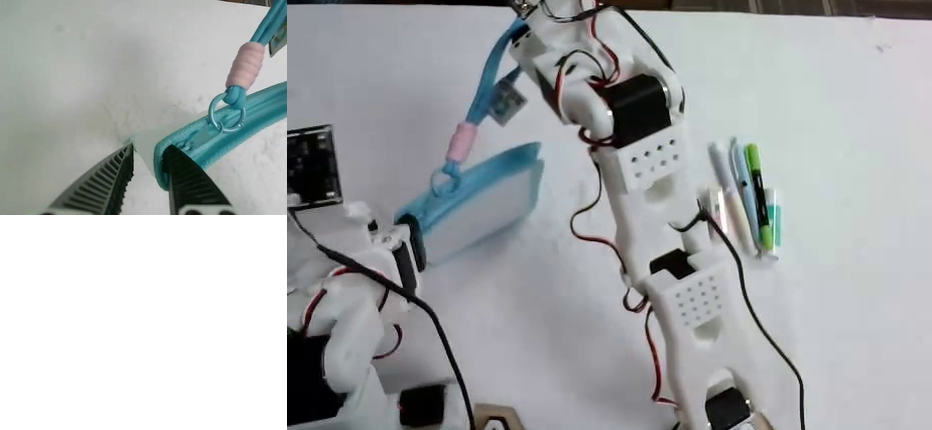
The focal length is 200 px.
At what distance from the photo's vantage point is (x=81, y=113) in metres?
0.32

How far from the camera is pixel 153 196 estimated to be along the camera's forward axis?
10.80 inches

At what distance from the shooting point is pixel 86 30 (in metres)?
0.38

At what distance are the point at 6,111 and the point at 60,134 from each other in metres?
0.10

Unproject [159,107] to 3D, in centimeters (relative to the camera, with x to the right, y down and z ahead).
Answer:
(2.6, -0.1, 32.3)

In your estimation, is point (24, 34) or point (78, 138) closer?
point (78, 138)

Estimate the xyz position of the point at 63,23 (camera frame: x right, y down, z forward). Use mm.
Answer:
(-153, -161, 386)

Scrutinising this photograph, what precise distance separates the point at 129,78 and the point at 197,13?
19.2 centimetres

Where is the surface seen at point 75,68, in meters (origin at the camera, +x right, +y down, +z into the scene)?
(-0.119, -0.070, 0.351)

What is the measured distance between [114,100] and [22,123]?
144mm

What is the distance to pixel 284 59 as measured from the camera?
35.5 cm

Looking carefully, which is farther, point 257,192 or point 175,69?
point 175,69

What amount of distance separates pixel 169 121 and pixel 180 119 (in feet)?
0.06

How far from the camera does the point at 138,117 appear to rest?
316mm

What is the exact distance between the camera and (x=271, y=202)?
27.0cm

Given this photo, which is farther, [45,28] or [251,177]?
[45,28]

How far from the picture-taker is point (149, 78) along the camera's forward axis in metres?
0.34

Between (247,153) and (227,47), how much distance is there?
0.19m

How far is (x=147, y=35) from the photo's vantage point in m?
0.38

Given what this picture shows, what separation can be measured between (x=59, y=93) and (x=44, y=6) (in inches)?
7.79

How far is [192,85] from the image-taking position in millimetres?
338
